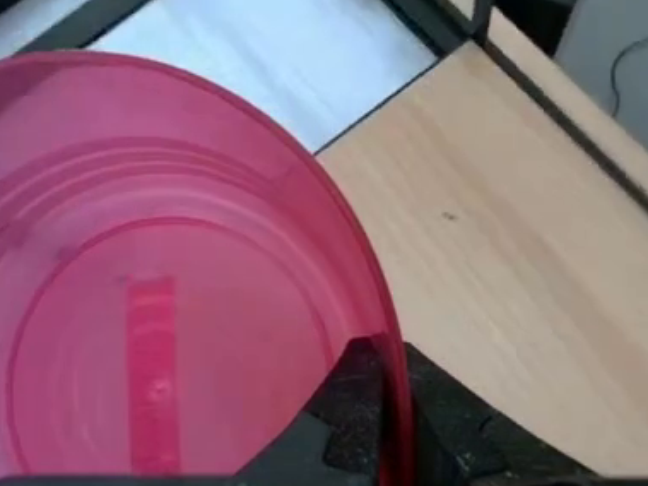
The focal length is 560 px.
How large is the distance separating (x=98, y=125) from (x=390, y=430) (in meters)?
0.089

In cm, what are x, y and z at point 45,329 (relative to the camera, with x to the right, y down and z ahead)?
(-6.9, 2.1, 13.7)

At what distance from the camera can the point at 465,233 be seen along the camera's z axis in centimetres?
24.9

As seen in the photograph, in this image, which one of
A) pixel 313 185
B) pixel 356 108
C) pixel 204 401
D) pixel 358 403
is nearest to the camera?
pixel 358 403

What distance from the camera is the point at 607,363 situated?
221 millimetres

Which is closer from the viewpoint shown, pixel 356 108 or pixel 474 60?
pixel 474 60

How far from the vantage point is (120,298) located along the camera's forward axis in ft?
0.444

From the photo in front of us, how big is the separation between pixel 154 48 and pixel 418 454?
1.187ft

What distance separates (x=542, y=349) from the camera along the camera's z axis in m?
0.228

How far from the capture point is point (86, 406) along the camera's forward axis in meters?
0.134

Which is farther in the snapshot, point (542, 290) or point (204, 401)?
point (542, 290)

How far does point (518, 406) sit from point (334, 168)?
13.6 cm

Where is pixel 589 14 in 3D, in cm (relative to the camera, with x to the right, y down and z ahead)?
(56.9, -48.9, 119.8)

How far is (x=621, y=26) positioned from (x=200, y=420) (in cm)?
133.5

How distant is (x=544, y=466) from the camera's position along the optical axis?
0.058 meters

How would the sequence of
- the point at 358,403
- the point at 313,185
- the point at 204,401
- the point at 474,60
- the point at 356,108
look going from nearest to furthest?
1. the point at 358,403
2. the point at 313,185
3. the point at 204,401
4. the point at 474,60
5. the point at 356,108

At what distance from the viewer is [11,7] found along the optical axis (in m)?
0.405

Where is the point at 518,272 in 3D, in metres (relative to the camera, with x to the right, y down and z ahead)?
(0.085, 0.013, 0.239)

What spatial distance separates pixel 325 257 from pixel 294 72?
10.02 inches

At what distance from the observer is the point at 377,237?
0.840 feet

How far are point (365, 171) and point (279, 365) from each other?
155 mm

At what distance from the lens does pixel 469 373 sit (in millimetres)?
230
